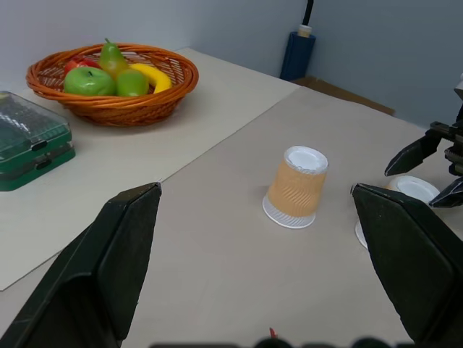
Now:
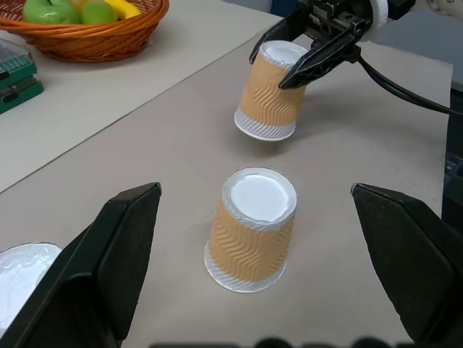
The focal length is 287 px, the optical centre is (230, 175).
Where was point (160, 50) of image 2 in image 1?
[187, 116]
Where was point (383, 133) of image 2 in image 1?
hidden
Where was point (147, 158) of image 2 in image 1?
[176, 236]
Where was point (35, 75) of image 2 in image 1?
[69, 142]
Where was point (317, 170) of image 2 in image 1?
[347, 256]
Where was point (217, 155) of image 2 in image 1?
[246, 235]
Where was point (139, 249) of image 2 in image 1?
on the gripper
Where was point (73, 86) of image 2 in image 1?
[103, 152]
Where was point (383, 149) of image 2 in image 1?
hidden
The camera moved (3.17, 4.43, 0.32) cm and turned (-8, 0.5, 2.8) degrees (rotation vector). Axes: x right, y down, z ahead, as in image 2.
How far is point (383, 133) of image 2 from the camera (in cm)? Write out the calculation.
Same point in image 1: hidden, so can't triangulate
Estimated depth ~ 38.1 cm
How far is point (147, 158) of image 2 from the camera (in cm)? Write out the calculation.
Same point in image 1: (176, 236)
Lens distortion: small
Without the rotation = (176, 236) rotated by (8, -0.5, -2.8) degrees = (177, 198)
Shift in y = 198 - 158 = 40 px
Pixels from centre = 198 - 175 = 23 px
Depth = (focal length * move down - pixels from centre * move ahead) / shift = (287 * 4.43 - 23 * 0.32) / 40 = (1271.41 - 7.36) / 40 = 1264.05 / 40 = 31.6 cm
